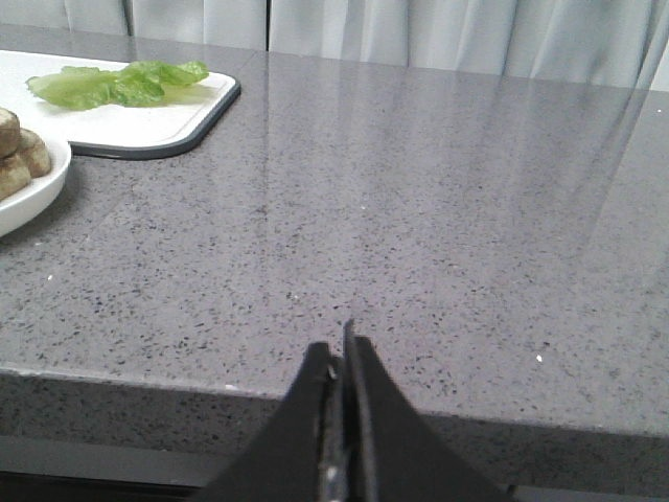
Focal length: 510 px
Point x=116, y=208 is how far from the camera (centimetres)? It's roughly 30.7 cm from the lens.
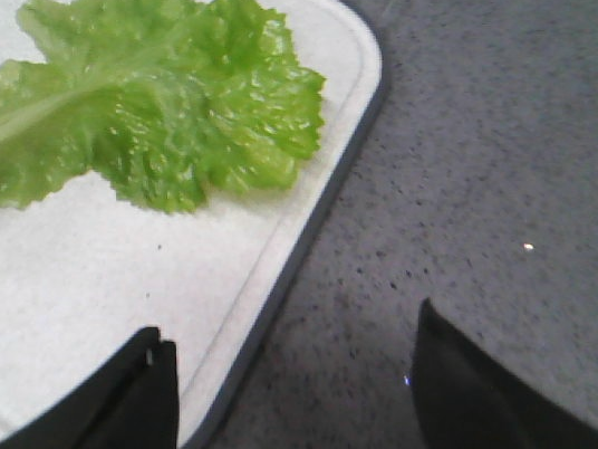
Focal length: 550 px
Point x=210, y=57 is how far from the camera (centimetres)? It's roughly 22.7 cm from the lens.
